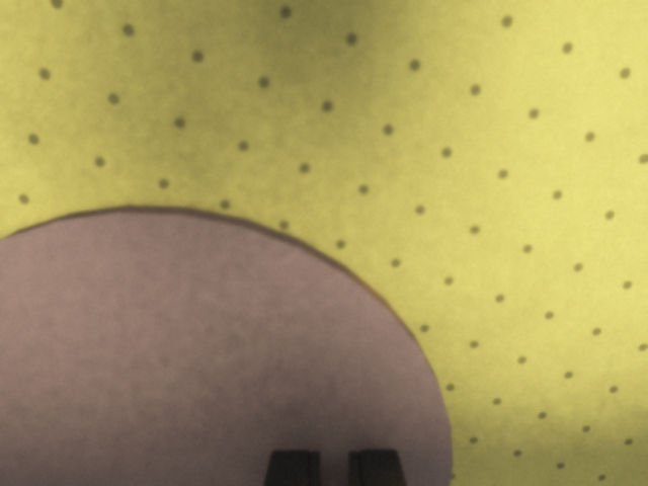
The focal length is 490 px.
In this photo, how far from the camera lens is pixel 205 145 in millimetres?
71

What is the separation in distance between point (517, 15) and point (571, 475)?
8.4cm

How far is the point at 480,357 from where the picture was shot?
0.085m

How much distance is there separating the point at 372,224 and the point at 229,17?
3.5 cm

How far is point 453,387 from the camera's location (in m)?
0.087

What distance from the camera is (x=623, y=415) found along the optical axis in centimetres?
9.0

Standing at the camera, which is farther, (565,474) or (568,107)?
(565,474)

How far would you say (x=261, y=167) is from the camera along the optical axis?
0.236 ft

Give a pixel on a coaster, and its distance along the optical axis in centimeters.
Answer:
(199, 355), 7.8 centimeters

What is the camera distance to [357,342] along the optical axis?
7.8 cm

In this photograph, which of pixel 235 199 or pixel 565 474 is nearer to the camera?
pixel 235 199

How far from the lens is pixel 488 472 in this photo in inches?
3.71

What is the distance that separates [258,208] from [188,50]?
0.077 ft

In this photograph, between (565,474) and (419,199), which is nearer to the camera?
(419,199)

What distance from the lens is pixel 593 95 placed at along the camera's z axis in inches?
2.74

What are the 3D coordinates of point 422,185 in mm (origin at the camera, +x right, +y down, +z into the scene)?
(15, -9, 74)

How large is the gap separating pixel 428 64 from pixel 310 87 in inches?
0.65

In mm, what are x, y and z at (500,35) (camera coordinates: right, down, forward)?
(24, -28, 66)
